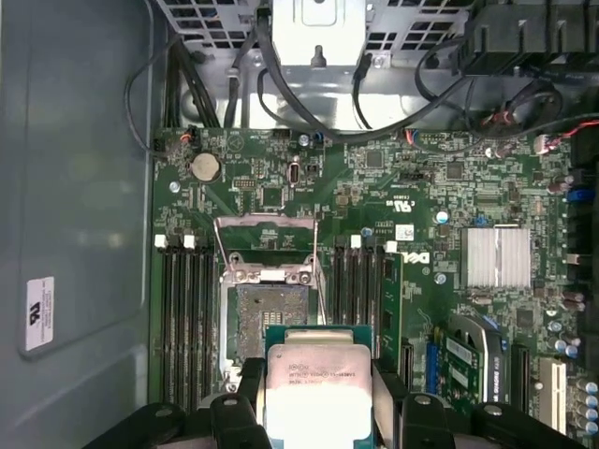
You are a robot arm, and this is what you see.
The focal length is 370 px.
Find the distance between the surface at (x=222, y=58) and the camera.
around 29.1 centimeters

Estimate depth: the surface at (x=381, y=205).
around 27.0 centimeters

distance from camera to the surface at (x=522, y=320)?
around 26.4 centimeters

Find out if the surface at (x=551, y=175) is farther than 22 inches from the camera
no

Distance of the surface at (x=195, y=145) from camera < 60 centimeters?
yes

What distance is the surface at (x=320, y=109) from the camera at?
around 28.6 centimeters

